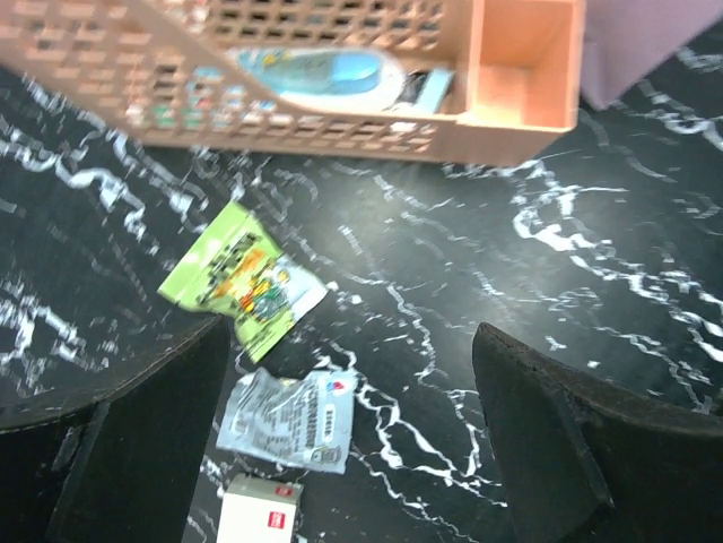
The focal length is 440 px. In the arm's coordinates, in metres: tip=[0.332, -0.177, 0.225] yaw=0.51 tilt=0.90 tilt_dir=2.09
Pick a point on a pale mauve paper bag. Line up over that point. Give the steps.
Pale mauve paper bag: pixel (630, 34)
Spot straight below the gripper: (354, 306)
Gap right in the image ≈ 0.178 m
Gap up in the image ≈ 0.180 m
Image right, in the arm's axes = (cos(yaw), sin(yaw)) = (cos(0.51), sin(0.51)) = (0.873, 0.488)
Image up, in the arm's axes = (-sin(yaw), cos(yaw)) = (-0.488, 0.873)
Move = gap right × image right + gap up × image up = 0.178 × (0.873, 0.488) + 0.180 × (-0.488, 0.873) = (0.068, 0.244) m
New position = tip + move = (0.332, -0.177) + (0.068, 0.244) = (0.400, 0.067) m
Distance to move = √(0.068² + 0.244²) = 0.253 m
Lined up before the move (within 0.02 m)? 0.253 ≥ 0.02, so no
